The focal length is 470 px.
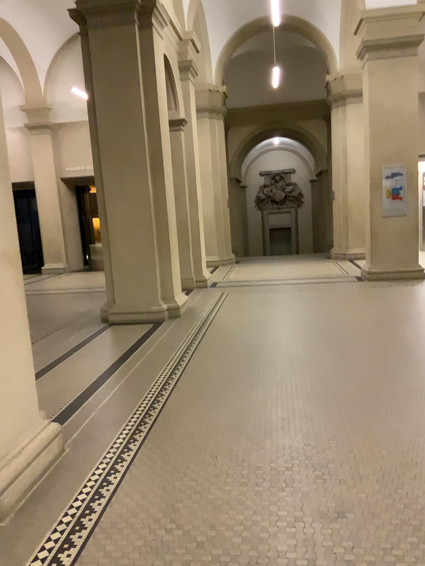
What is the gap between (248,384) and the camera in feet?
12.8

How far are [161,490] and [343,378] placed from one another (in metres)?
1.98

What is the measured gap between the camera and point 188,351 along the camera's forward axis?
4.85 meters

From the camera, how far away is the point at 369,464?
102 inches

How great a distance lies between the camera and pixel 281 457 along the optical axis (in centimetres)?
273

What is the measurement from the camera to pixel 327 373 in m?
4.02

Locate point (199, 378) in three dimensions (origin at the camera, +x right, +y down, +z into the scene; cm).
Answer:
(-11, 89, 412)

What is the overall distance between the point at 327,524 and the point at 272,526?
0.83 ft

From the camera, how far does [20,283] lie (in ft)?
8.99

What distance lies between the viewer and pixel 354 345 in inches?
186

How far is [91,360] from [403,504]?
10.8 feet

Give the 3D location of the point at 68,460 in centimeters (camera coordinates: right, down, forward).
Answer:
(-87, 111, 287)

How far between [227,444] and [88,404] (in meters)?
1.28

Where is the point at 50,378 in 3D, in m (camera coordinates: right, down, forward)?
(-1.47, 0.93, 4.31)

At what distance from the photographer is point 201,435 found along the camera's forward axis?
10.0 ft

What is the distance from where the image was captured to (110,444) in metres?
3.02

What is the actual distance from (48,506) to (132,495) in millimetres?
425
